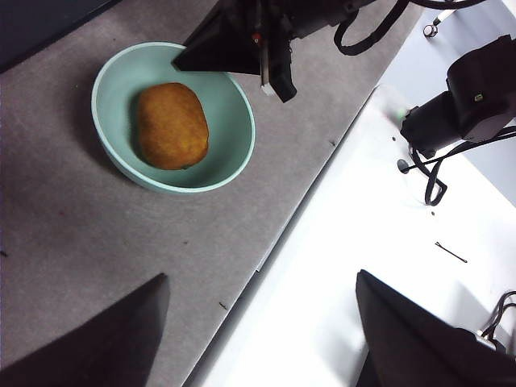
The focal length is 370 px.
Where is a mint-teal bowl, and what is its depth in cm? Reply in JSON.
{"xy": [142, 66], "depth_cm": 28.4}
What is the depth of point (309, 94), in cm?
41.9
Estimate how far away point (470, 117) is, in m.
0.376
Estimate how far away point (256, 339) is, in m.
0.305
